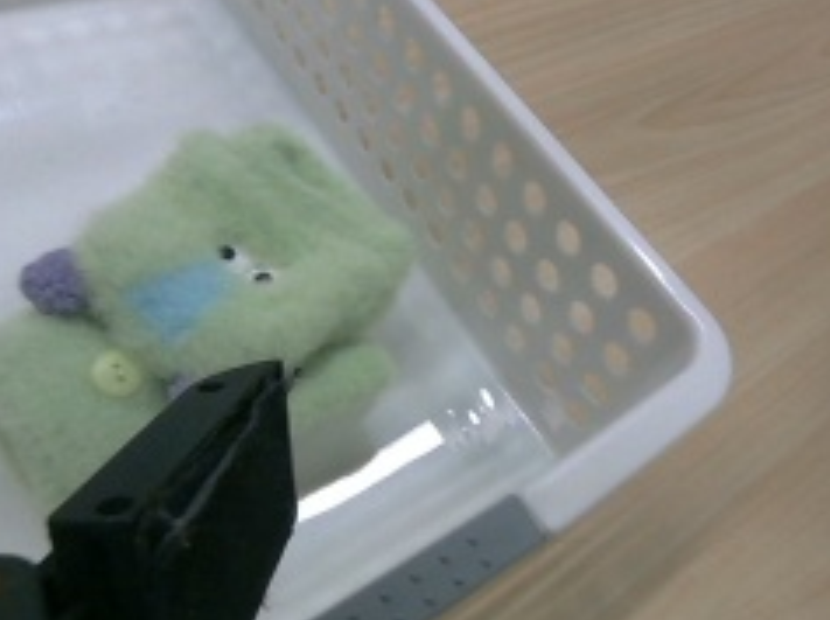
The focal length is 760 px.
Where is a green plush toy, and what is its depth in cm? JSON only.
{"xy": [239, 267], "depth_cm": 20.2}
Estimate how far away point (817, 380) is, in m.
0.285
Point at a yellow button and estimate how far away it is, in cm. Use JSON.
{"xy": [117, 373], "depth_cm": 17.6}
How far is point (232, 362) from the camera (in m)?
0.181
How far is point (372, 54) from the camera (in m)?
0.237
